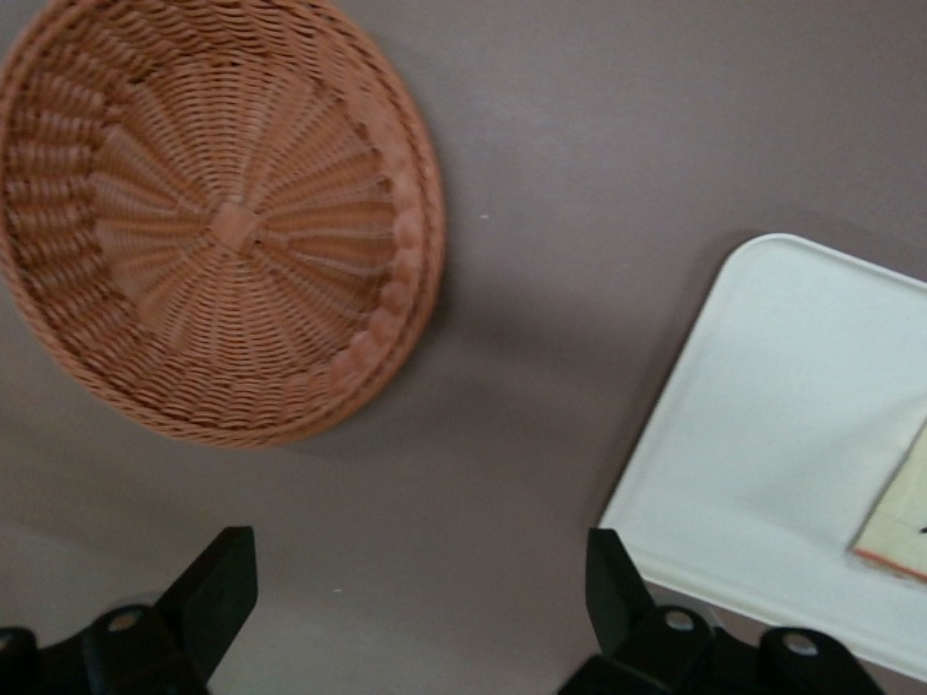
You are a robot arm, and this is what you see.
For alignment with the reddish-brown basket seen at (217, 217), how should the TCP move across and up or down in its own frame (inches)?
The gripper should go 6.1 in to the left and 4.2 in up.

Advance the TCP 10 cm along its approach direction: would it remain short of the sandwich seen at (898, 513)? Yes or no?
Yes.

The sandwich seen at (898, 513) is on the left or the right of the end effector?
Right.

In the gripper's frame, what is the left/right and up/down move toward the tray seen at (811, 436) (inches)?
The sideways and vertical offset from the gripper's axis to the tray seen at (811, 436) is 9.9 in to the right and 1.6 in down.

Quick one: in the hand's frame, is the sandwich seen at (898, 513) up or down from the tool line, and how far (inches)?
The gripper's vertical error to the sandwich seen at (898, 513), expressed in its own frame, is 3.8 in down.

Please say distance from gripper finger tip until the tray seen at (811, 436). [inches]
The tray seen at (811, 436) is 13.2 in away.

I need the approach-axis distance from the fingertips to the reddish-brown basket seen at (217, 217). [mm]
Close to 238 mm.

